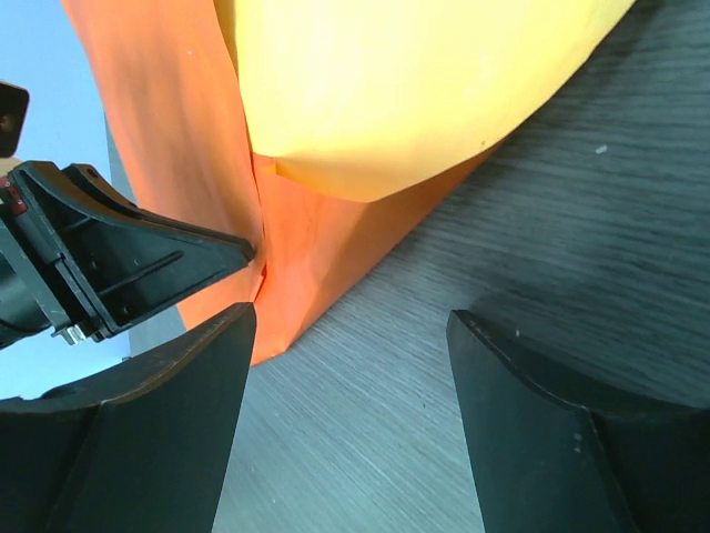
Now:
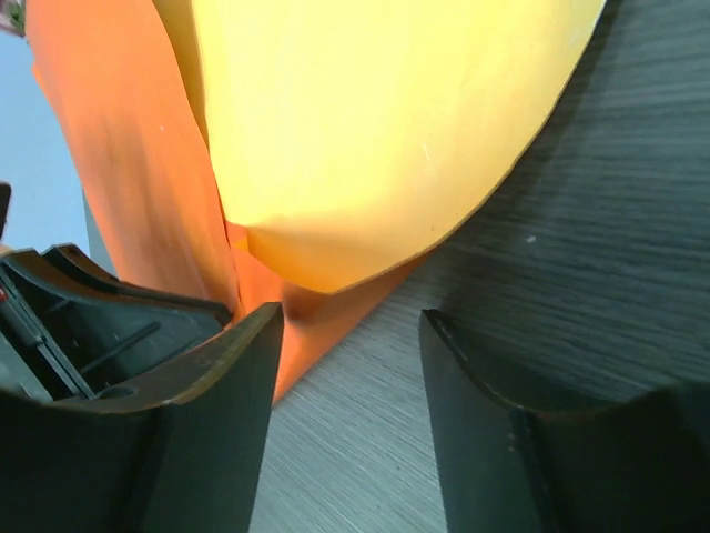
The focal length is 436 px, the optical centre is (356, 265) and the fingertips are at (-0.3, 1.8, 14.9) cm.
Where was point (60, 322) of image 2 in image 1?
[79, 242]
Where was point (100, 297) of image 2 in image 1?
[122, 219]
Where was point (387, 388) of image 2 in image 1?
[418, 321]
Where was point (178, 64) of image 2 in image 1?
out of view
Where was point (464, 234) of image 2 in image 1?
[520, 148]
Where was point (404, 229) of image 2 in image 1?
[449, 148]
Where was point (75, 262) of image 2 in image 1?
[95, 184]
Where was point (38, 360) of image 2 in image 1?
[55, 278]
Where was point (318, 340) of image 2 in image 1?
[348, 268]
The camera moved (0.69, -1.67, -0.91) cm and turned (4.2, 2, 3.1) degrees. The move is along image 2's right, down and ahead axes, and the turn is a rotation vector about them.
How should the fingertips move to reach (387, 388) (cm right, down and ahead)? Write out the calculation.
Same point in image 1: (418, 321)
Lens distortion: small
With the camera's turn undone = (418, 321) rotated by (-4.2, -2, -3.1) degrees = (407, 350)
Shift in y = 350 - 388 = -38 px
Pixels from centre = 350 - 265 = 85 px
Depth = (focal length * move down - pixels from centre * move ahead) / shift = (436 * (-1.67) - 85 * (-0.91)) / (-38) = (-728.12 - (-77.35)) / (-38) = -650.77 / (-38) = 17.1 cm
Right of the camera = (x - centre x) * depth / focal length = (387 - 356) * 17.1 / 436 = 1.2 cm
Down from the camera = (y - centre y) * depth / focal length = (388 - 265) * 17.1 / 436 = 4.8 cm
Offset = (right, down, depth) - fingertips = (1.2, 4.8, 17.1) - (-0.3, 1.8, 14.9) = (1.5, 3.0, 2.2) cm
Is that point where the fingertips would close? no
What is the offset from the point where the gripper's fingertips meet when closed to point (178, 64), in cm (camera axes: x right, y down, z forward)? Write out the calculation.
Same point in image 1: out of view, so can't triangulate
Estimated depth: about 25.8 cm
Right of the camera: about -10.7 cm
Down from the camera: about -12.0 cm
Offset = (right, down, depth) - fingertips = (-10.7, -12.0, 25.8) - (-0.3, 1.8, 14.9) = (-10.4, -13.8, 10.9) cm
Is that point where the fingertips would close? no
